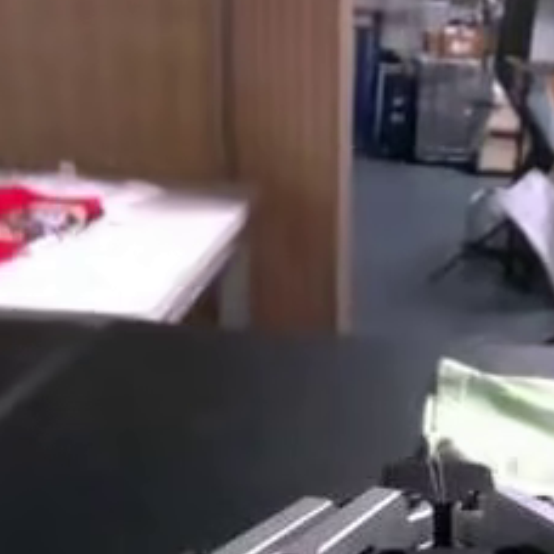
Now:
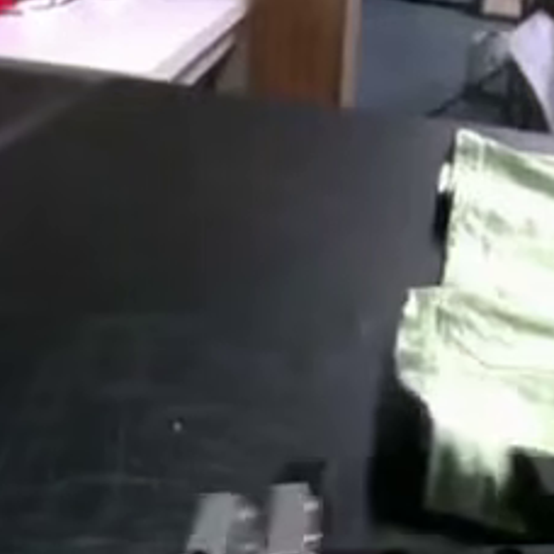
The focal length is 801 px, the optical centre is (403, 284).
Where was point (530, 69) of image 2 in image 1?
[528, 224]
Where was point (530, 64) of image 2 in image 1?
[528, 220]
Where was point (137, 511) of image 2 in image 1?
out of view
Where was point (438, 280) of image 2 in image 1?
hidden
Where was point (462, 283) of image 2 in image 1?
hidden
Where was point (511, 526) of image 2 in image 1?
out of view
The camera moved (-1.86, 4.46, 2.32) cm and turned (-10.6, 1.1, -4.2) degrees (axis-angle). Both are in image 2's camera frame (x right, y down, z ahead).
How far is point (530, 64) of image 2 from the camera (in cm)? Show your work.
Same point in image 1: (528, 220)
Lens distortion: small
Without the rotation = (528, 220) rotated by (10.6, -1.1, 4.2) degrees = (526, 77)
Parallax in y = 77 - 64 = 13 px
Pixels from centre = 77 - 284 = -207 px
Depth = (focal length · move down - pixels from centre · move ahead) / parallax = (801 · 4.46 - (-207) · 2.32) / 13 = (3572.46 - (-480.24)) / 13 = 4052.7 / 13 = 311.7 cm
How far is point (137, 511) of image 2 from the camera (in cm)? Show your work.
Same point in image 1: out of view, so can't triangulate
Depth by eye ≈ 21.0 cm
